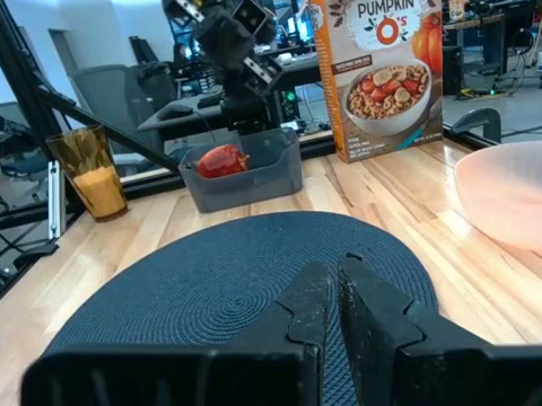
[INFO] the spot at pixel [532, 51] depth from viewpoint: 433 cm
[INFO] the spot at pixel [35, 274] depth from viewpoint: 55 cm
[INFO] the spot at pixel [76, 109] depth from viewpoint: 68 cm
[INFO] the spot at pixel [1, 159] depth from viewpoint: 73 cm
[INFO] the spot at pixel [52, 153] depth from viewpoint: 65 cm
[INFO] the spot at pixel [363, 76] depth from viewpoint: 59 cm
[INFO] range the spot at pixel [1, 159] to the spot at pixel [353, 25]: 69 cm
